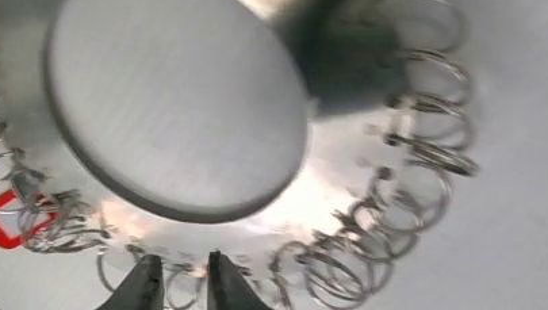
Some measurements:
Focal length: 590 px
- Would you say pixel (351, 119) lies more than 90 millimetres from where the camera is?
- yes
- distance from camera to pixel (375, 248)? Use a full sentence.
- Pixel (375, 248) sits 186 millimetres from the camera.
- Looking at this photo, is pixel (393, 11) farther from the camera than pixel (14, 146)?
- no
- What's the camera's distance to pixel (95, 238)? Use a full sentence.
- The camera is separated from pixel (95, 238) by 218 millimetres.
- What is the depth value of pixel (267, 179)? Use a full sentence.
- From the lens, pixel (267, 179) is about 181 millimetres away.
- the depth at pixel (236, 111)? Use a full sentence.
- The camera sees pixel (236, 111) at a depth of 171 millimetres.
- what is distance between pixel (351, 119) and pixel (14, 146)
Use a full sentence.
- The straight-line distance between pixel (351, 119) and pixel (14, 146) is 123 millimetres.
